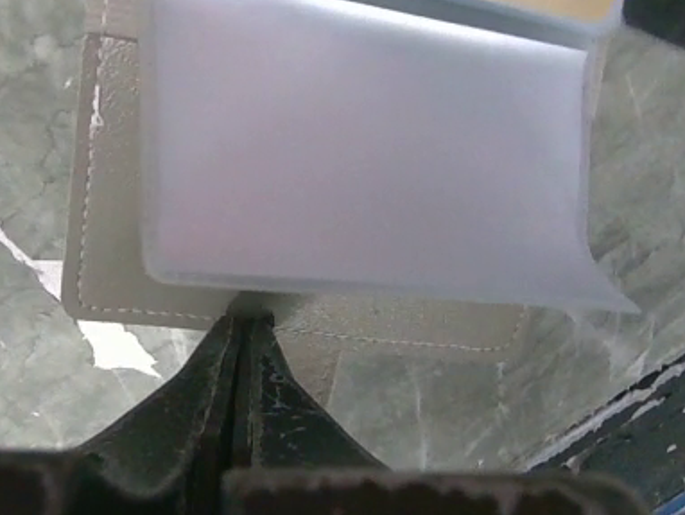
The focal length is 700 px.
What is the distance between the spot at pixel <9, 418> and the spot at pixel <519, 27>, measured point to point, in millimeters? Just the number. 140
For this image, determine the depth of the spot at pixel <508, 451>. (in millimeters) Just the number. 215
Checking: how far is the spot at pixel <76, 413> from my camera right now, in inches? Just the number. 6.4
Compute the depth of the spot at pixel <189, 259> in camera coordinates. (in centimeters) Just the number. 13.4
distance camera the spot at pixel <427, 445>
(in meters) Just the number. 0.204
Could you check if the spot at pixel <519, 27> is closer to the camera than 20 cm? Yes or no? yes
